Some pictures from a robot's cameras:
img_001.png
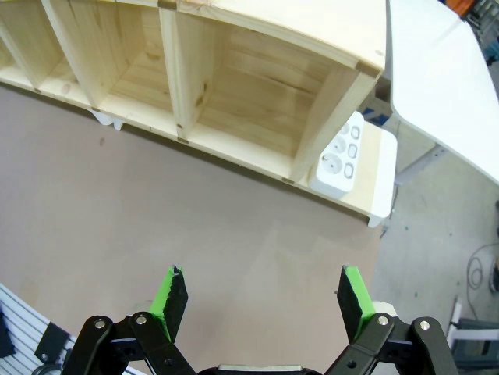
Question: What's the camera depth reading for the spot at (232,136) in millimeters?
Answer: around 465 millimeters

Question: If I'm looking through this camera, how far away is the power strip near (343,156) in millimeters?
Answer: around 466 millimeters

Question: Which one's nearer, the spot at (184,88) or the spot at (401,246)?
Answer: the spot at (184,88)

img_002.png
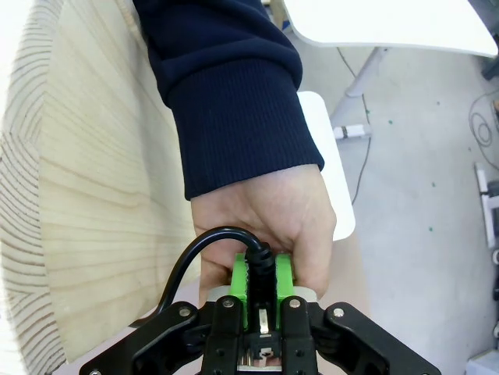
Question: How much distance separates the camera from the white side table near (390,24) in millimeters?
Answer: around 463 millimeters

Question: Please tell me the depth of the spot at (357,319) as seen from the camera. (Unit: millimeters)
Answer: around 88 millimeters

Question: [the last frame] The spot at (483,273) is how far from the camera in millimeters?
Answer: around 1244 millimeters

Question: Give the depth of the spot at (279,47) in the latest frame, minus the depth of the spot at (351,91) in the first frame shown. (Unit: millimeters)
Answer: -91 millimeters

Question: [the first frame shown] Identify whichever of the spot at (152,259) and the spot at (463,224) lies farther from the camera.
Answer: the spot at (463,224)

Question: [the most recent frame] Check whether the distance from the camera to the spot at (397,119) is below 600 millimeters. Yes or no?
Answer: no

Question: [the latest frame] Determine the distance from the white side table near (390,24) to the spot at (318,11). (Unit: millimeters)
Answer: around 157 millimeters

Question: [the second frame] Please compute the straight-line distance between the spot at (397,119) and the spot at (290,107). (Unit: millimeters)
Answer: around 1501 millimeters

